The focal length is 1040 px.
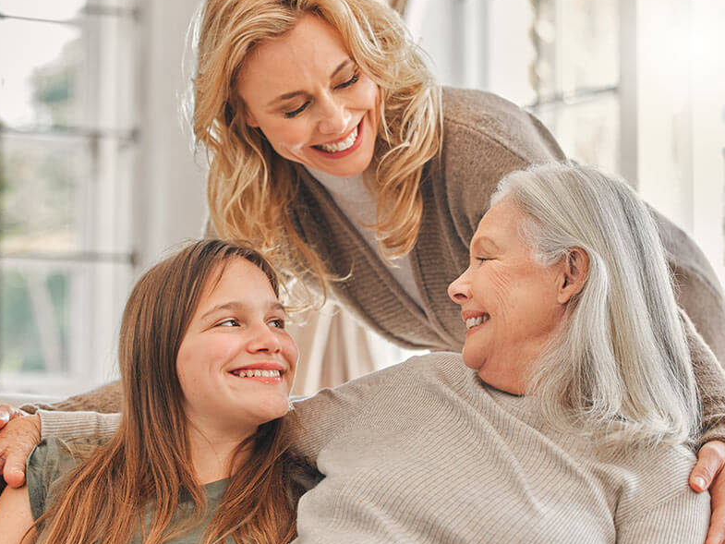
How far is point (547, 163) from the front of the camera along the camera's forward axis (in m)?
1.69

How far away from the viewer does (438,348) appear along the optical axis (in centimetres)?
223

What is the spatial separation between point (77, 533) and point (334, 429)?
1.35ft

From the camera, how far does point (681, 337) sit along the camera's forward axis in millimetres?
1465

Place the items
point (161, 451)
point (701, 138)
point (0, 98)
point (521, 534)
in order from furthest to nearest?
point (0, 98) > point (701, 138) > point (161, 451) > point (521, 534)

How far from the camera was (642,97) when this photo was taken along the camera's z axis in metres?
3.17

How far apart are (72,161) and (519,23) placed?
1.74 meters

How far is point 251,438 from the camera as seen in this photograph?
1655 mm

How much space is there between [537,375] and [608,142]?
2257mm

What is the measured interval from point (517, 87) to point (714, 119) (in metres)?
0.96

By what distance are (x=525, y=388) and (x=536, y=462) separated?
0.13m

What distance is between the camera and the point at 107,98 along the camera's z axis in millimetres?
3898

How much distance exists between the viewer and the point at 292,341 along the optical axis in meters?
1.65

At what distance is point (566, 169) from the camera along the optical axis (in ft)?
5.12

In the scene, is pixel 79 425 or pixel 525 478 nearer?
pixel 525 478

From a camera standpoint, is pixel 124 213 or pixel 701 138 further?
pixel 124 213

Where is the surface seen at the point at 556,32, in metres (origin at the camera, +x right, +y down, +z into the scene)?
(0.69, -0.86, 3.70)

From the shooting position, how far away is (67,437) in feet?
5.39

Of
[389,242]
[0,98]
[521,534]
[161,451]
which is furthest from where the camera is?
[0,98]

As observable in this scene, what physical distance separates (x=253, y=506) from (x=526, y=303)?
0.50m

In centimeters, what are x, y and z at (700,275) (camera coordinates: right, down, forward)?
(61, 1, 187)

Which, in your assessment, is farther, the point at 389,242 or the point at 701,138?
the point at 701,138

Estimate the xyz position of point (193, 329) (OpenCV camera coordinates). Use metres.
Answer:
(-0.26, 0.09, 1.61)
